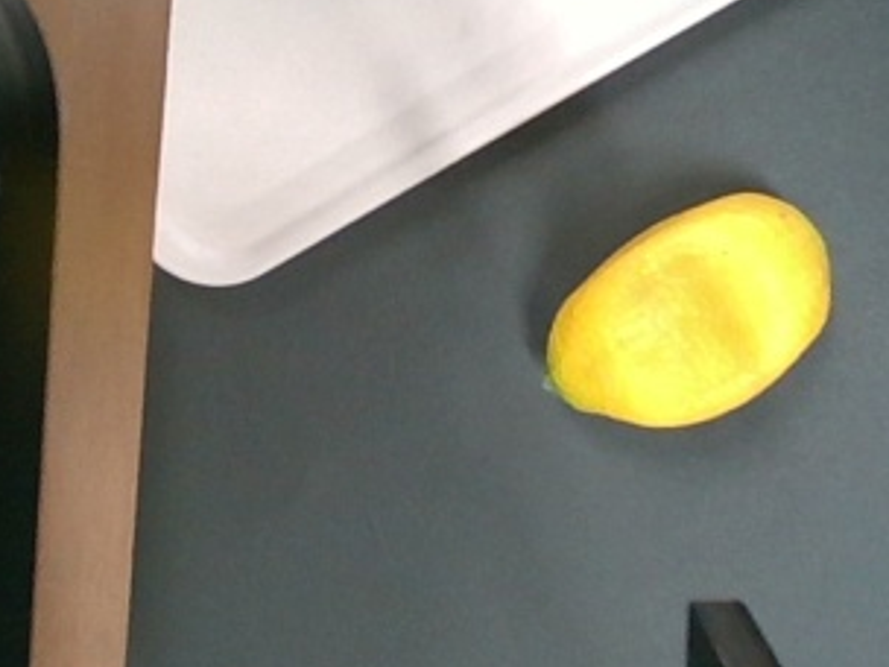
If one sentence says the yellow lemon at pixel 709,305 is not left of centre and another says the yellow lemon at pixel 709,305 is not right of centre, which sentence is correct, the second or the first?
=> the first
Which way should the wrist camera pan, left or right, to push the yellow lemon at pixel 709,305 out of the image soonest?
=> left
